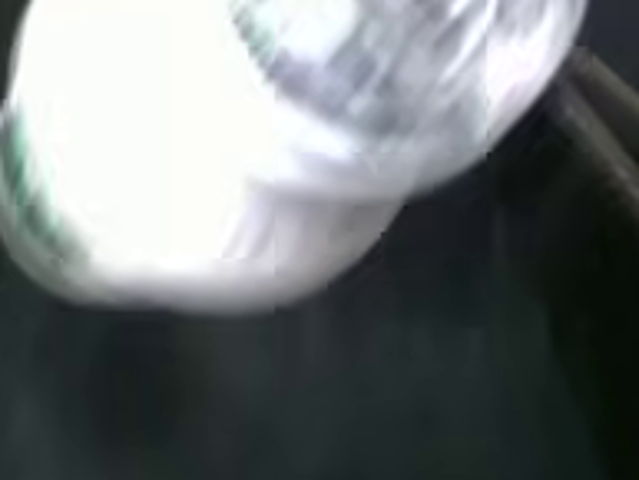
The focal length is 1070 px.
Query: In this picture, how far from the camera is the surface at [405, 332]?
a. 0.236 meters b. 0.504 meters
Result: a. 0.236 meters
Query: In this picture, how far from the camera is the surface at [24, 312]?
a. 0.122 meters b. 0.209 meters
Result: b. 0.209 meters
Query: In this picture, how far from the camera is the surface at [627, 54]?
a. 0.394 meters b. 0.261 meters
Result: b. 0.261 meters
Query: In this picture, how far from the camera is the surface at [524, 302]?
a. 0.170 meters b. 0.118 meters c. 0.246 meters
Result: c. 0.246 meters
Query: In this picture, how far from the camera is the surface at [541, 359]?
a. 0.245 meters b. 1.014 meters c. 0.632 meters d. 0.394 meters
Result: a. 0.245 meters
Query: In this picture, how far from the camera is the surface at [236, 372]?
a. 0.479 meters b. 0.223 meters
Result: b. 0.223 meters
